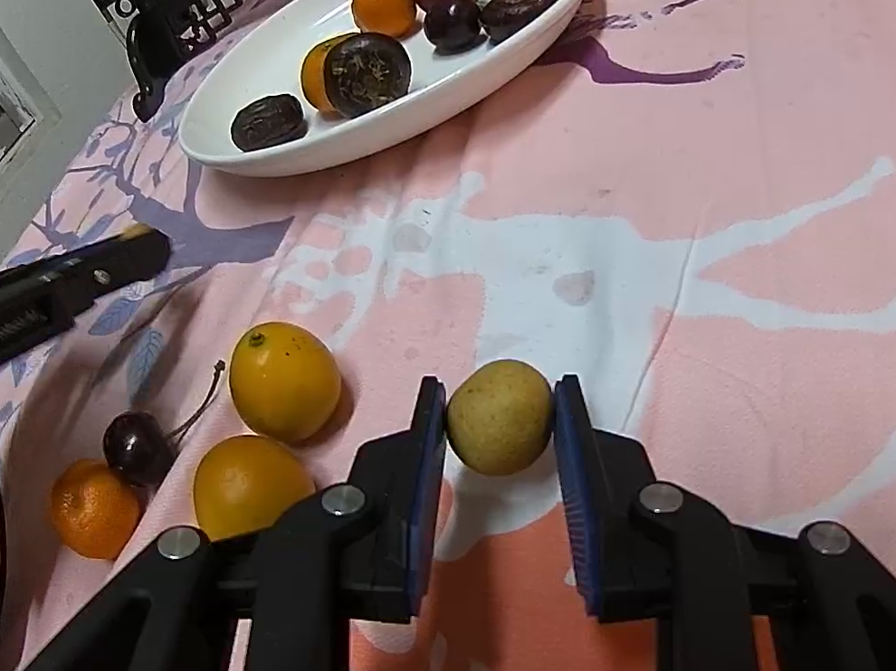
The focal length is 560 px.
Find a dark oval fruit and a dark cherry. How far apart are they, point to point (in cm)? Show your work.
Dark oval fruit: pixel (367, 69), depth ≈ 22.8 cm
Dark cherry: pixel (453, 23), depth ≈ 26.1 cm
Gap across the image ≈ 4.9 cm
Depth gap = 26.1 − 22.8 = 3.3 cm
Straight-line distance = √(gap across the image² + depth gap²) = √(4.9² + 3.3²) = 5.9 cm
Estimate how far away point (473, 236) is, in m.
0.194
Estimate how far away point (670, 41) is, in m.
0.234
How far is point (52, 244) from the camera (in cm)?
36.4
